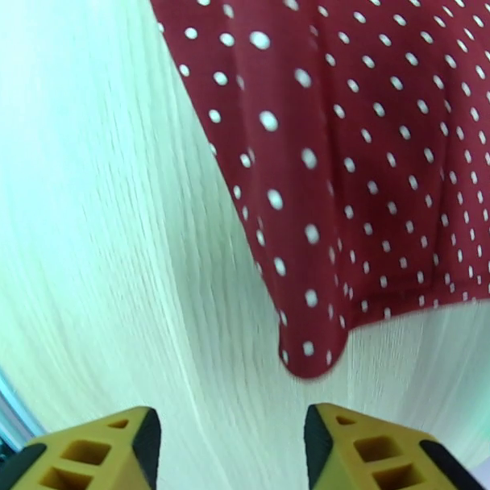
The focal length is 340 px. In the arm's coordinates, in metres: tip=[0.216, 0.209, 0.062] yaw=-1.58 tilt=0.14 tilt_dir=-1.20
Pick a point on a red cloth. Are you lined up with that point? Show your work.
Red cloth: pixel (371, 126)
Spot straight below the gripper: (214, 316)
Gap right in the picture ≈ 0.057 m
Gap up in the picture ≈ 0.079 m
Picture right, in the arm's axes = (cos(yaw), sin(yaw)) = (cos(-1.58), sin(-1.58)) = (-0.009, -1.000)
Picture up, in the arm's axes = (-sin(yaw), cos(yaw)) = (1.000, -0.009)
Move = gap right × picture right + gap up × picture up = 0.057 × (-0.009, -1.000) + 0.079 × (1.000, -0.009) = (0.078, -0.058) m
Target = tip + move = (0.216, 0.209) + (0.078, -0.058) = (0.294, 0.151) m
Length of the move = √(0.078² + (-0.058)²) = 0.097 m
Lined up (within 0.02 m)? 0.097 ≥ 0.02, so no
